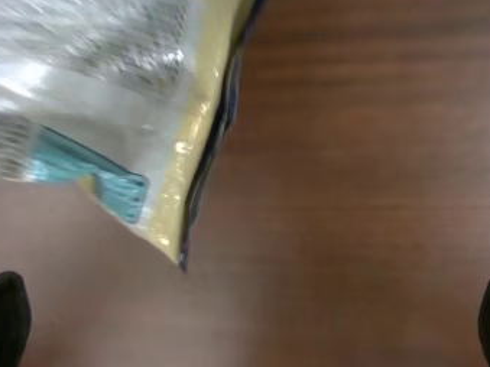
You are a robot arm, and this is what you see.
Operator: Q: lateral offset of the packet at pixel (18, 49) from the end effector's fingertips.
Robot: Left 0.099 m.
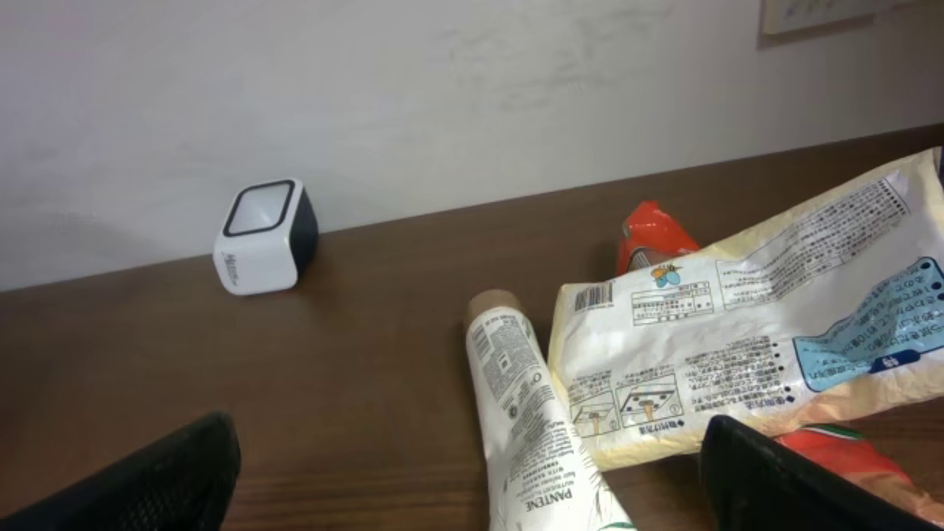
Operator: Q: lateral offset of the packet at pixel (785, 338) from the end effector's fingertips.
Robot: Right 0.135 m.
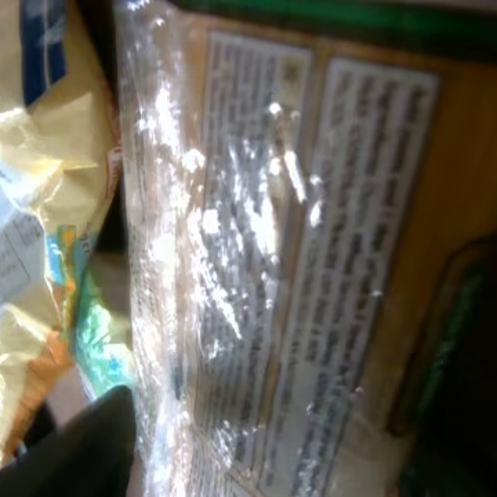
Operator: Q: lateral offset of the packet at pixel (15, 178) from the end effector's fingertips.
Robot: Left 0.075 m.
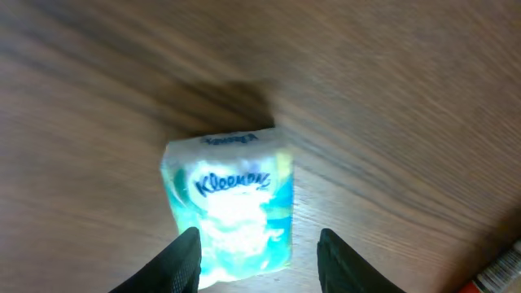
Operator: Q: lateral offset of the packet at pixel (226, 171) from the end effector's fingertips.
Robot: Left 0.012 m.
